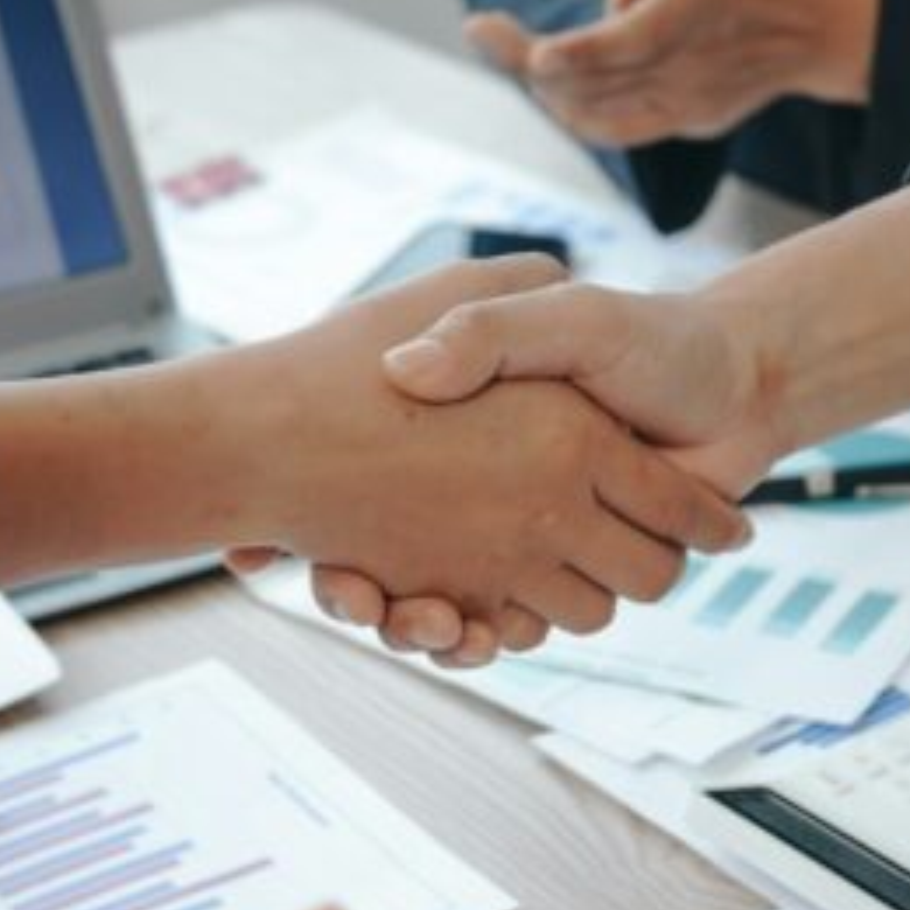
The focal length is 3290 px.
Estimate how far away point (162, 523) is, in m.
1.04
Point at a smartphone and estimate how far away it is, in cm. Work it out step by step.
Location: (460, 250)
Opposite edges: (351, 292), (561, 236)
Size in pixels = √((561 - 351)² + (292 - 236)²) = 217 px
Actual size ≈ 8.9 cm
Distance from the camera = focal length × actual size / size in pixels = 3290 × 8.9 / 217 = 134.9 cm
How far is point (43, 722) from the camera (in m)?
1.06
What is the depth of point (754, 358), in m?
1.09
